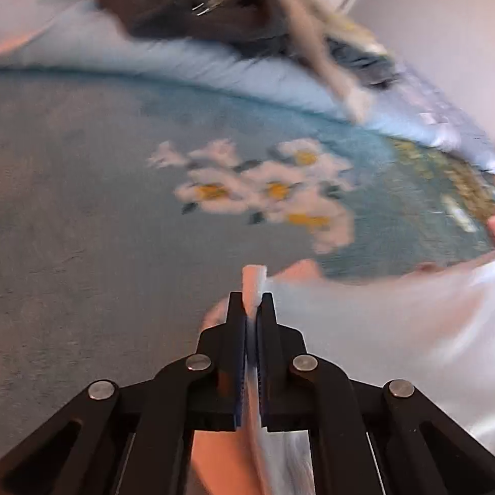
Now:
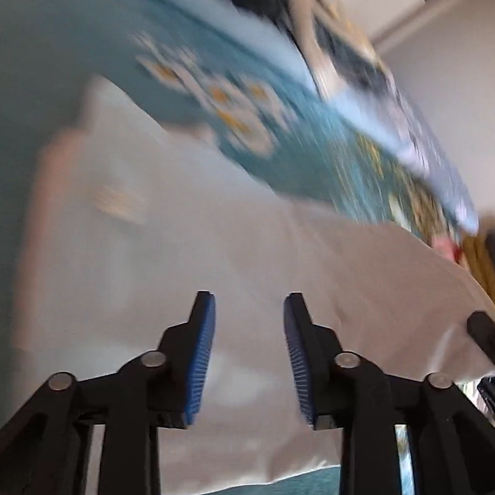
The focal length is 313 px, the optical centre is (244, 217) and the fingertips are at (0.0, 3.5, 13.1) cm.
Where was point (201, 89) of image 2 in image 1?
[256, 193]
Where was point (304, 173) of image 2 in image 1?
[384, 235]
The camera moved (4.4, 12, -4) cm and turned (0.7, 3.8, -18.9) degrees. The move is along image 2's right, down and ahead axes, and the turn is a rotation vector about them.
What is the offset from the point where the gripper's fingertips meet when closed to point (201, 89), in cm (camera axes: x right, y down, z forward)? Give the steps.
In image 1: (256, 193)
Lens distortion: too large to triangulate
Estimated depth ~ 30.9 cm
Right of the camera ~ -4.6 cm
Down from the camera ~ -13.6 cm
From the fingertips = (right, down, depth) - fingertips = (-4.6, -13.6, 30.9) - (0.0, 3.5, 13.1) = (-4.6, -17.1, 17.8) cm
Would the fingertips close on that exact spot? no
